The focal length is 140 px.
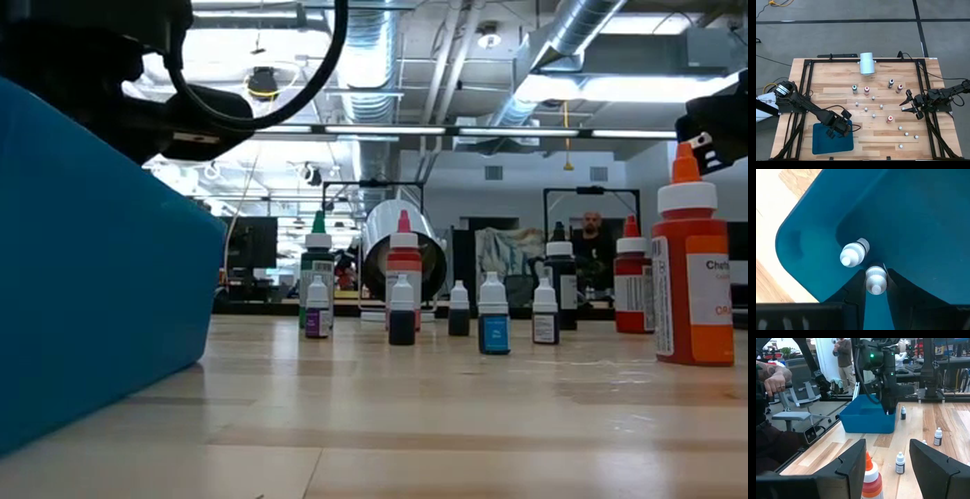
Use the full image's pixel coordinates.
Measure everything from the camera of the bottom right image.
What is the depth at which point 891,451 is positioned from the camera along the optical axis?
37.6 cm

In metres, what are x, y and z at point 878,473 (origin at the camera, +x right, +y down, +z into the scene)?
(0.022, 0.076, 0.201)

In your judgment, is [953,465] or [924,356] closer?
[953,465]

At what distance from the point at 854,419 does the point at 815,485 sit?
433 mm

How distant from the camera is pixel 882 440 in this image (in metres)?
0.431

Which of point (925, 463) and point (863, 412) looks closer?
point (925, 463)

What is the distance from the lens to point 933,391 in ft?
2.176

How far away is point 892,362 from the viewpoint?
42.2 centimetres

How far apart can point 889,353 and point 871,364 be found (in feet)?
0.239

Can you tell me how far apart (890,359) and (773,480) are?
17.21 inches

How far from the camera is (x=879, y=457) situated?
1.187ft

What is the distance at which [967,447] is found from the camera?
34.7 cm

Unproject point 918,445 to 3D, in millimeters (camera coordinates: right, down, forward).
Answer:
(35, 17, 89)

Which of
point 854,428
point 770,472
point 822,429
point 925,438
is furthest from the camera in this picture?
point 822,429

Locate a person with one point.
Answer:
[757,405]

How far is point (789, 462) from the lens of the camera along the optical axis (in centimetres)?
38.8

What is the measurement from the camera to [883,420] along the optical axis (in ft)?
1.439
